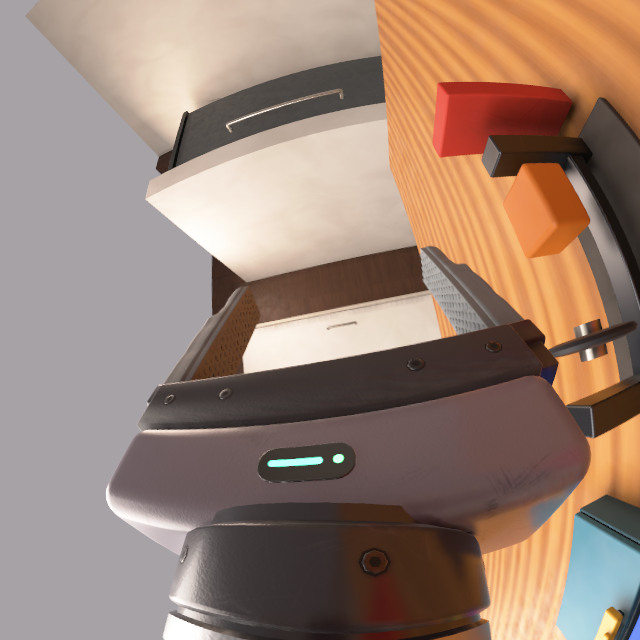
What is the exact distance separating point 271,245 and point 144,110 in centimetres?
171.2

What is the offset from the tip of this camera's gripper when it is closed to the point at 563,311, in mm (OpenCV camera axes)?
(269, 14, 70)

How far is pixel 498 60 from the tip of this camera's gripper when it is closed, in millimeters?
348

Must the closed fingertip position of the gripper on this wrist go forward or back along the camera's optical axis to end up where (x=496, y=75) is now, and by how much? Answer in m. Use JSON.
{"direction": "forward", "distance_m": 0.038}

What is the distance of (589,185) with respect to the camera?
0.440 feet

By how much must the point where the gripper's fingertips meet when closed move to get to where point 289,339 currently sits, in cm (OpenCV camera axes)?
(-28.5, 19.9, 244.0)

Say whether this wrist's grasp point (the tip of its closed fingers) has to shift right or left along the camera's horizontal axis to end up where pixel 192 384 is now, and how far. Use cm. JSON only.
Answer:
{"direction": "left", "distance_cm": 5.0}

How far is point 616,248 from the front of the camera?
12.4 cm

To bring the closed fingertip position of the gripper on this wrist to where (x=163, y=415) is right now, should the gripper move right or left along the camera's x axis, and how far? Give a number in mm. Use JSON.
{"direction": "left", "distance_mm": 55}

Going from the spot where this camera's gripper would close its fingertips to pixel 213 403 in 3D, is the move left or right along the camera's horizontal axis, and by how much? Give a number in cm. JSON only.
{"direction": "left", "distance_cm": 3.9}

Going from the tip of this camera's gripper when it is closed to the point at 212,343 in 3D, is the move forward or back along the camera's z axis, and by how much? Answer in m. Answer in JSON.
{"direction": "back", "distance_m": 0.054}

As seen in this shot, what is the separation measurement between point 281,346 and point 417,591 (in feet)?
8.640

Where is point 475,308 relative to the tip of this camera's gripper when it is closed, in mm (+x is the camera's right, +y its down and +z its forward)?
(48, 19, -85)

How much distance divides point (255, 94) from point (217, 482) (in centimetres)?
234.1

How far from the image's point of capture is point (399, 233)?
8.200 ft

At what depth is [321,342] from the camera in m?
2.553

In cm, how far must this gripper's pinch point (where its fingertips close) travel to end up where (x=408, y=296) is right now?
239.6

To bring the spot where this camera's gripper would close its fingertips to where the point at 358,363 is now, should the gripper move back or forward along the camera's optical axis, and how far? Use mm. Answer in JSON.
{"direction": "back", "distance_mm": 111}

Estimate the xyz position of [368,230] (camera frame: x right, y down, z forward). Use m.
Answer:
(0.415, -0.765, 2.400)

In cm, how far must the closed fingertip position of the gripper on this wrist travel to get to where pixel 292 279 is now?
280.9
